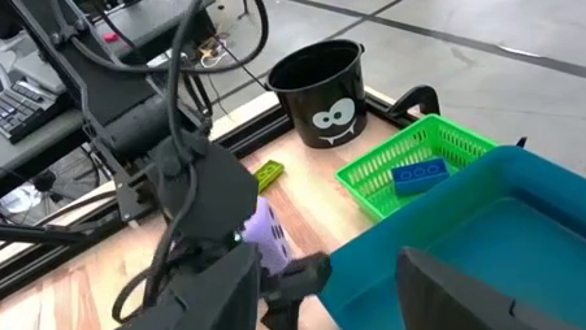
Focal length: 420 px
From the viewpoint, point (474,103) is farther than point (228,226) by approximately 1.81 m.
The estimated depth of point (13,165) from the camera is 0.90 m.
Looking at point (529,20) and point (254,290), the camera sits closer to point (254,290).
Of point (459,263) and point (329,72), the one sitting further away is point (329,72).
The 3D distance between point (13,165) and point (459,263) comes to 0.91 m.
